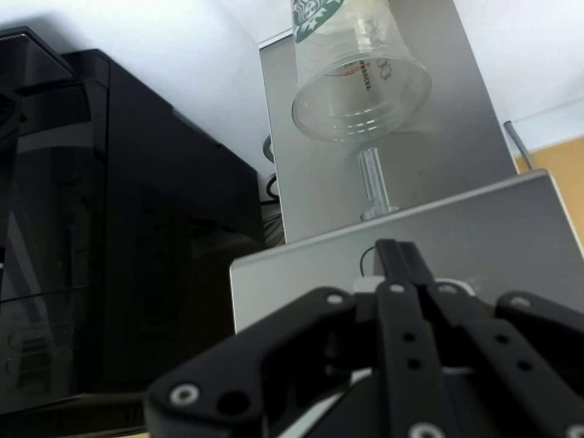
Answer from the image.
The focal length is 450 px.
[request] Does point (x=85, y=223) appear closer to the camera than point (x=474, y=250) in this picture?
[reply] no
[request] Does point (x=336, y=373) appear closer to the camera than point (x=82, y=19) in this picture?
[reply] yes
[request] Does point (x=503, y=69) appear closer to the camera than point (x=111, y=373) in this picture?
[reply] no
[request] Estimate how far from the lens point (x=447, y=117) is.
[reply] 335 mm
[request] how far is it point (x=447, y=117) to point (x=474, y=250)
[reply] 158 mm
[request] What distance separates point (x=82, y=19) from point (x=111, y=373)?
[reply] 304 mm
